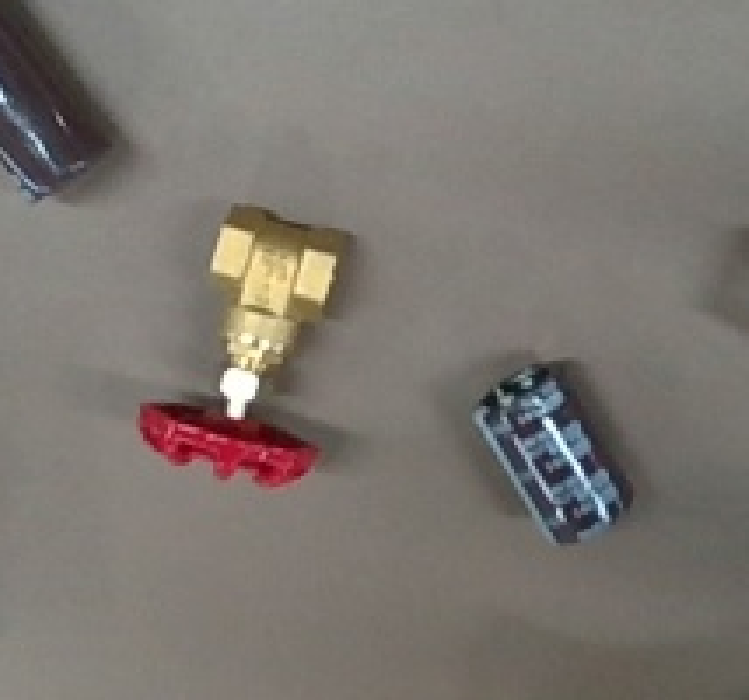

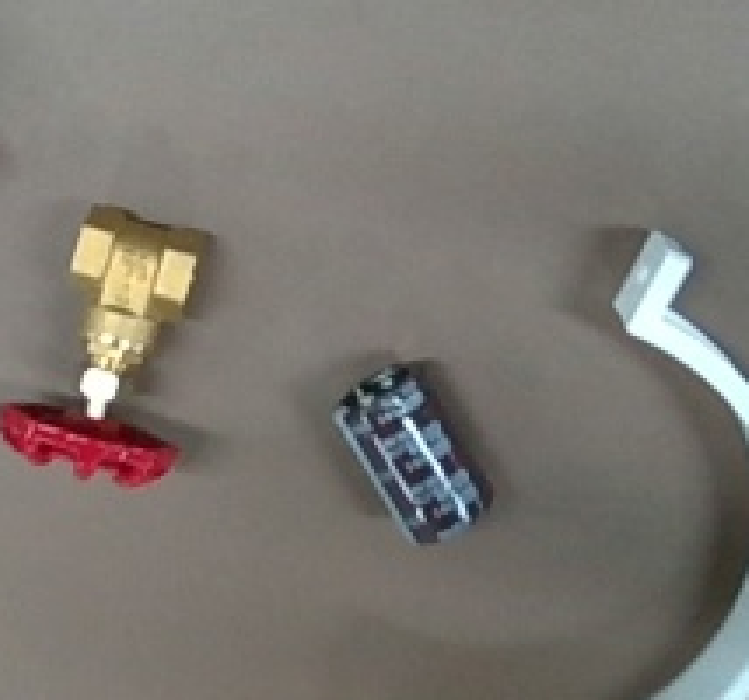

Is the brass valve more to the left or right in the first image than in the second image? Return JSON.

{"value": "right"}

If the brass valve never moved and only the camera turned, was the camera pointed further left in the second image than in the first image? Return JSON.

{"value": "no"}

